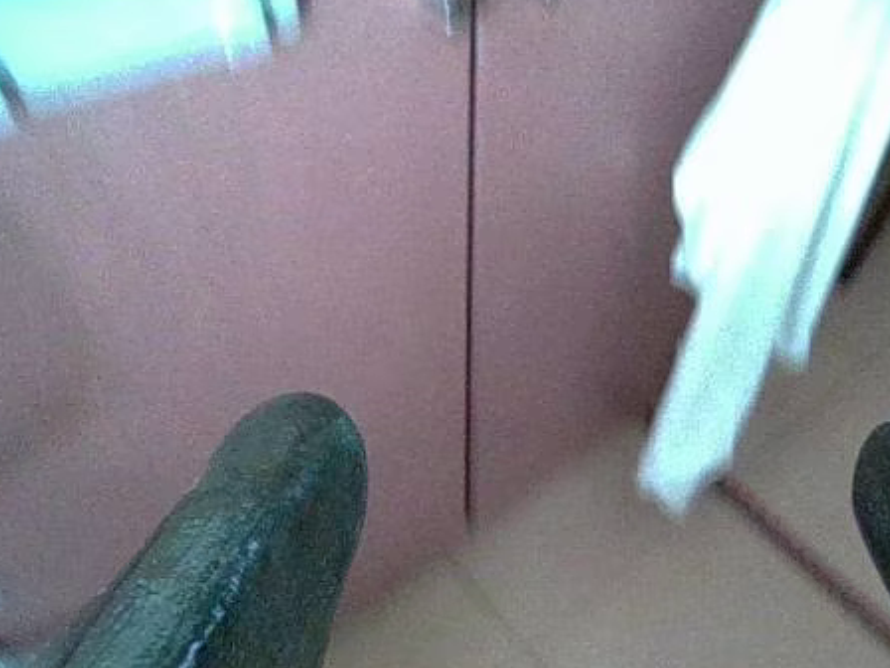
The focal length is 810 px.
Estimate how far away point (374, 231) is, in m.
0.449
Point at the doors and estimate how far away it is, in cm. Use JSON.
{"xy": [382, 241], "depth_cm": 45.8}
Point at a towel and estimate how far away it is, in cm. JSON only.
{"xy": [797, 203], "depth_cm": 54.0}
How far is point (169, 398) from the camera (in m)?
0.425
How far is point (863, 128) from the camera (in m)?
0.525
